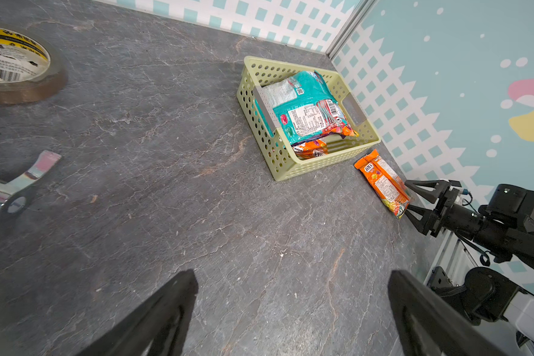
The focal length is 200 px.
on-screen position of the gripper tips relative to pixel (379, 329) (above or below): Above.
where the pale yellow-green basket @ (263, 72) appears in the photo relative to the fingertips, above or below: Above.
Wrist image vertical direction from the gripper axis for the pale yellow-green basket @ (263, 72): Up.
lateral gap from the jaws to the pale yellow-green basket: 5.0cm left.
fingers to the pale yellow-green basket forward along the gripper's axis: 37.4cm.
